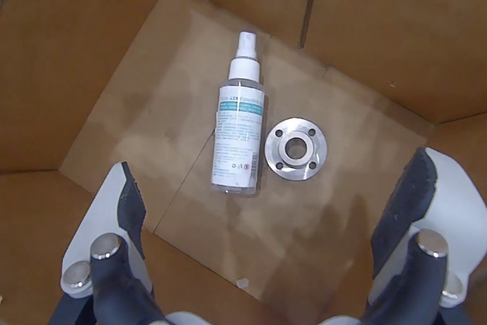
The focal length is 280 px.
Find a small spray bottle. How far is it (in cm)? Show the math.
Location: (240, 124)
Endpoints: (217, 110), (265, 115)
Span in the image = √((265 - 217)² + (115 - 110)²) = 48 px
True span ≈ 4.0 cm
Distance from the camera = focal length · true span / span in the image = 280 · 4.0 / 48 = 23.3 cm
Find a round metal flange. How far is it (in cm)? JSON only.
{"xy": [295, 149], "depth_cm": 25.9}
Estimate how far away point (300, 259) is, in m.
0.258
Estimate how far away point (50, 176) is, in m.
0.251
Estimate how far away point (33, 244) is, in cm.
17.0
